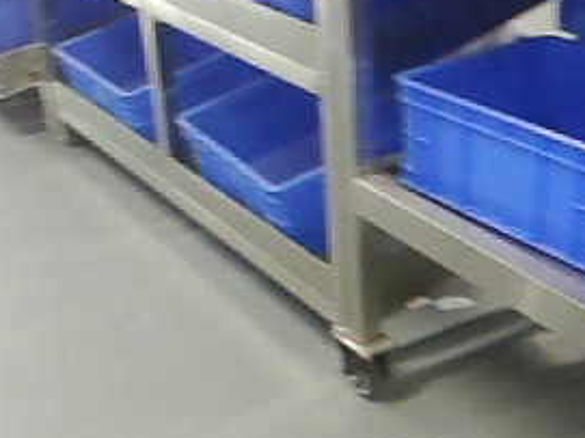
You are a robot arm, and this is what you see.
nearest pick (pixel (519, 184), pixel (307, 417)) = pixel (519, 184)
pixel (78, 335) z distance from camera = 6.5 feet
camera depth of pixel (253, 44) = 5.8 feet
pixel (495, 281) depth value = 4.4 feet
